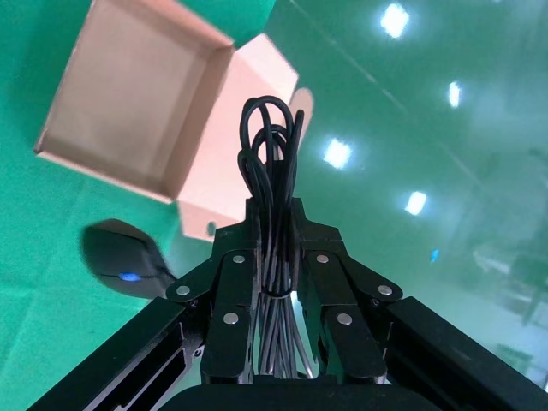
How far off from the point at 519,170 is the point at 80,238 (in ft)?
4.662

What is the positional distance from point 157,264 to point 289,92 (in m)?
0.363

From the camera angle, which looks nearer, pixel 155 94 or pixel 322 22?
pixel 155 94

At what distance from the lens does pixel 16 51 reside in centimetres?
41.4

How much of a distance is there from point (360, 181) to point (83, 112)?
0.577 meters

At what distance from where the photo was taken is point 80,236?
19.54 inches

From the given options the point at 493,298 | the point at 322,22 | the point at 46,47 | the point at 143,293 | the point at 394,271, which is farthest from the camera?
the point at 493,298

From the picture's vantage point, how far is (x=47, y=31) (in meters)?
0.429

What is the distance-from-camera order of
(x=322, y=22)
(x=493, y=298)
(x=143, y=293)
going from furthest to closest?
(x=493, y=298) > (x=322, y=22) > (x=143, y=293)

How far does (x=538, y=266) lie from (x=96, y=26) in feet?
6.283

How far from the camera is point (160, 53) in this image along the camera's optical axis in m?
0.514

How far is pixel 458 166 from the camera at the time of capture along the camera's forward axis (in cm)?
108.6

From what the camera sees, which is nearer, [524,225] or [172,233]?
[172,233]

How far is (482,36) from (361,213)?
61.0 cm

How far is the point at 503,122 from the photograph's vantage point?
1201mm

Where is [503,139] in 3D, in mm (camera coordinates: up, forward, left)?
(208, 1227, -727)

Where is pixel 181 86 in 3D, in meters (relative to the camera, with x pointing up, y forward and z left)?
(0.174, 0.542, 0.137)

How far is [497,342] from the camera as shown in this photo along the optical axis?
5.197 ft

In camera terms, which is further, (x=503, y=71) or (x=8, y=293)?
(x=503, y=71)

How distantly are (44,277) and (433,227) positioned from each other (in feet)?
3.153

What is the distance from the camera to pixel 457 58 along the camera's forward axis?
3.204ft

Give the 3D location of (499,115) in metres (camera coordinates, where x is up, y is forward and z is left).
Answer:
(0.276, 1.177, -0.687)

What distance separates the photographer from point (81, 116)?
46.8 cm
